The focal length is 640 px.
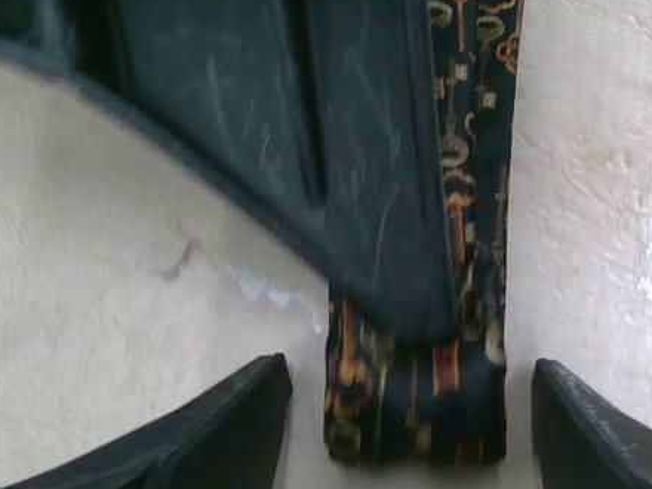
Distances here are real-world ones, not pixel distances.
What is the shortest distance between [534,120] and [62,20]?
11.1cm

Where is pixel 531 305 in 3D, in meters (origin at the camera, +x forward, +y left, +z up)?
(0.152, -0.051, -0.015)

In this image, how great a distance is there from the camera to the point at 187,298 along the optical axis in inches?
6.57

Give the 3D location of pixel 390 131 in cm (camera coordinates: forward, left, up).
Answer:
(11.4, -1.2, 2.0)

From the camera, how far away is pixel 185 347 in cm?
16.3

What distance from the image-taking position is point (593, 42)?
0.560 feet

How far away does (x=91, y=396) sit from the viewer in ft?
0.536

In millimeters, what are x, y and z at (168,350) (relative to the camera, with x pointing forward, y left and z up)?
(164, 37, -26)

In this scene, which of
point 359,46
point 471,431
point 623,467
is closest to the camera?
point 623,467

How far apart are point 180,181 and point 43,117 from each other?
4.3cm

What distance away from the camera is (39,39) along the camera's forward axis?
0.115 meters

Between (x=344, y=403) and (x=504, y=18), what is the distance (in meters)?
0.107

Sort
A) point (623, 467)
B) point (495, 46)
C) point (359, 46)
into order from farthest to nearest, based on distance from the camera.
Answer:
point (495, 46) → point (359, 46) → point (623, 467)

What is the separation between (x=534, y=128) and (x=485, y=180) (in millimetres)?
30

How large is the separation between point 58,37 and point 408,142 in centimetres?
6.0

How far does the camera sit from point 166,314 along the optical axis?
0.166m

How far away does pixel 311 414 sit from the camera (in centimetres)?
15.4

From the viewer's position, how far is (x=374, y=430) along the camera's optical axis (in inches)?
5.32

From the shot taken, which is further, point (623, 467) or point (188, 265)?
point (188, 265)

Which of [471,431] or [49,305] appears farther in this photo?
[49,305]

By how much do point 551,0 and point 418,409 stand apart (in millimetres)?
122

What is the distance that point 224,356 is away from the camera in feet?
0.528
